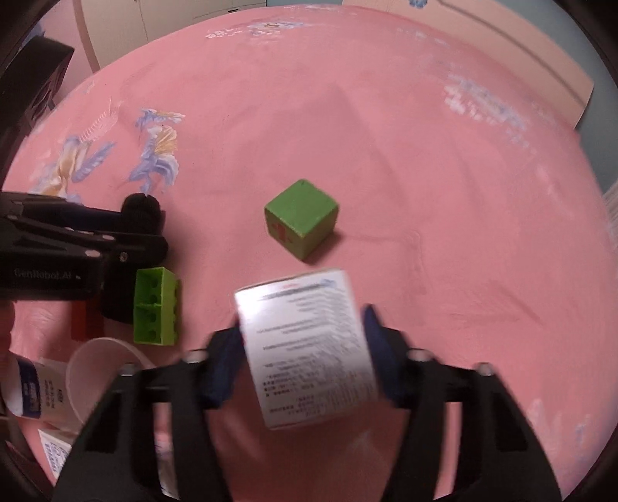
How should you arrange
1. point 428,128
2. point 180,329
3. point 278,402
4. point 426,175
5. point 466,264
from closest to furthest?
point 278,402, point 180,329, point 466,264, point 426,175, point 428,128

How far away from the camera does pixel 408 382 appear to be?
66 mm

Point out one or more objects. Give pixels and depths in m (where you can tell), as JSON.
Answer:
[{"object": "white printed box", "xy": [305, 348], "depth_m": 0.080}, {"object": "green toy brick", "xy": [157, 305], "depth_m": 0.109}, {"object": "white packet", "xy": [31, 390]}, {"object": "clear cup", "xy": [101, 371]}, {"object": "green cube", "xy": [301, 218], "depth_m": 0.122}]

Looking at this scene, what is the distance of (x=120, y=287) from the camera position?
4.21 inches

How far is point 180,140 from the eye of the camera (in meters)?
0.174

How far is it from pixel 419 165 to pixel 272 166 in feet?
0.414

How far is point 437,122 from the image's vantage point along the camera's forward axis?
0.723 ft

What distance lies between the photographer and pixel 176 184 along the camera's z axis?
156 mm

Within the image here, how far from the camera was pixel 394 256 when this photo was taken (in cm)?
14.3

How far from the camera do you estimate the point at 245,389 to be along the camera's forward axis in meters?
0.108

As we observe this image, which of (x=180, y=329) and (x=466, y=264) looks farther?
(x=466, y=264)

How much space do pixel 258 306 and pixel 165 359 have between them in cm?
8.0

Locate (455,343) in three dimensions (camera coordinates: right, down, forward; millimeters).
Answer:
(92, 56, 118)

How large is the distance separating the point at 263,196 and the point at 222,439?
0.154m

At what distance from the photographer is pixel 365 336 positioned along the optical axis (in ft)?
0.315

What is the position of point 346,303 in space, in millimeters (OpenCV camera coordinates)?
(15, 19, 87)
